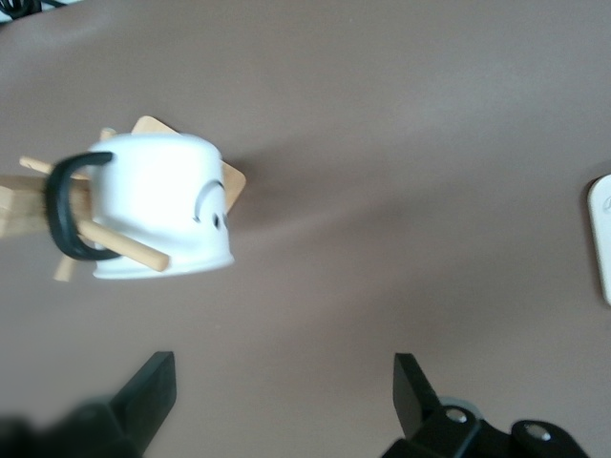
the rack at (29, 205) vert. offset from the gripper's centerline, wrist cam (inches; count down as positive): -2.9
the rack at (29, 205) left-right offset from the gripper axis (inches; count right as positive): -5.4
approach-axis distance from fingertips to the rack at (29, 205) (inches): 1.4
